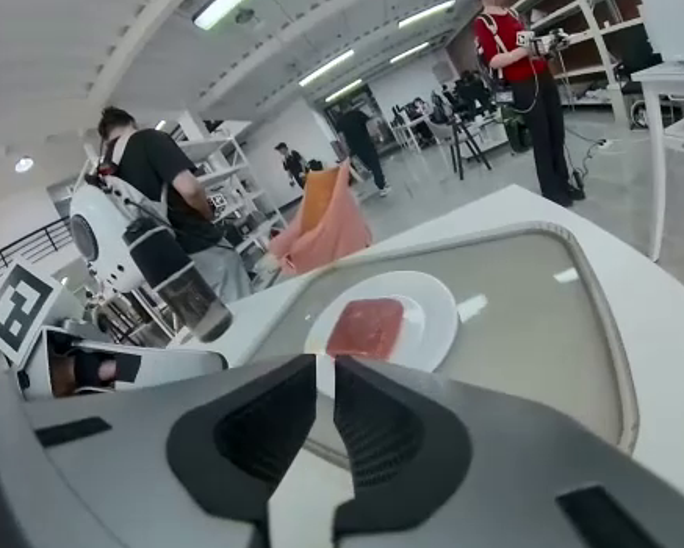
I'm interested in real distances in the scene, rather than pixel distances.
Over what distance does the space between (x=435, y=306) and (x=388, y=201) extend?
3170 millimetres

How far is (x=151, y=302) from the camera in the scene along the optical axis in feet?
5.87

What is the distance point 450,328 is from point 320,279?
0.791 ft

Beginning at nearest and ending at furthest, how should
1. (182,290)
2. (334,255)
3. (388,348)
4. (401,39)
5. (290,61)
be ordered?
(388,348) → (182,290) → (334,255) → (290,61) → (401,39)

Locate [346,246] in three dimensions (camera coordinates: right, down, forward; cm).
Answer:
(3.0, -16.9, 146.4)

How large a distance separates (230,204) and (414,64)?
524.0 cm

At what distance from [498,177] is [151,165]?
275.3 centimetres

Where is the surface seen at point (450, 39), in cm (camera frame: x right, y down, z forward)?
(266.9, -537.1, 371.2)

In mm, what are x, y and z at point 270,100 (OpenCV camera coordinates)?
(-1529, -3649, 4096)

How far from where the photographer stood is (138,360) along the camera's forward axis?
0.418ft

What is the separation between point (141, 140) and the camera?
671 millimetres

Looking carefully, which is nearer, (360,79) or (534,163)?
(534,163)

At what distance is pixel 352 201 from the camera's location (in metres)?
1.48

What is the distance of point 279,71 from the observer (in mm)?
3289

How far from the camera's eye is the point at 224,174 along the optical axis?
2.38m

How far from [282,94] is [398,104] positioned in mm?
2632

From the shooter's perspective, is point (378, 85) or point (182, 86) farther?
point (378, 85)

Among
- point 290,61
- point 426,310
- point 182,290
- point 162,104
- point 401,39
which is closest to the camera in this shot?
point 426,310

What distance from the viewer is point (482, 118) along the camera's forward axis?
2511 mm

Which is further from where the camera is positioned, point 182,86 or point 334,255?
point 182,86

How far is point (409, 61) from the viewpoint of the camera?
4081mm

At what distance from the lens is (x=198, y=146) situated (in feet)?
7.23

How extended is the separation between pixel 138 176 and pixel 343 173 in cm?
109.5
